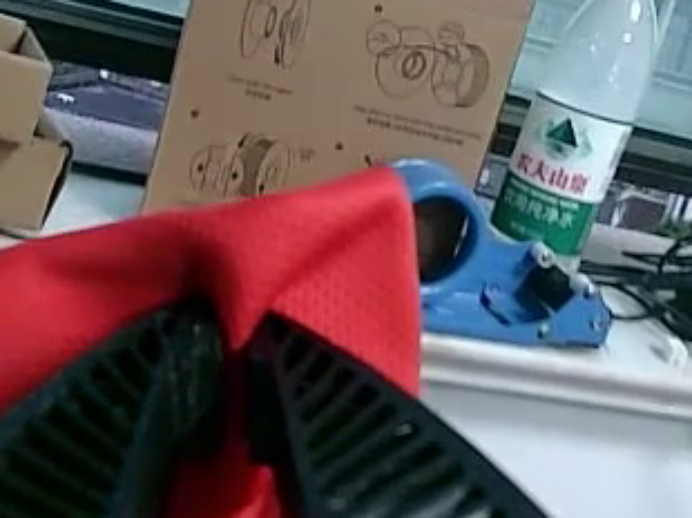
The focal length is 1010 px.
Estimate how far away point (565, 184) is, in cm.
57.9
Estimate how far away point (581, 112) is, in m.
0.568
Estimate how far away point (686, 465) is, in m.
0.535
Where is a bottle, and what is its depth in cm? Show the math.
Location: (577, 128)
Endpoints: (540, 85), (632, 120)
Apparent size = √((632 - 540)² + (120 - 85)²) = 98 px
Physical size ≈ 5.4 cm
Depth = focal length · physical size / apparent size = 1010 · 5.4 / 98 = 55.7 cm
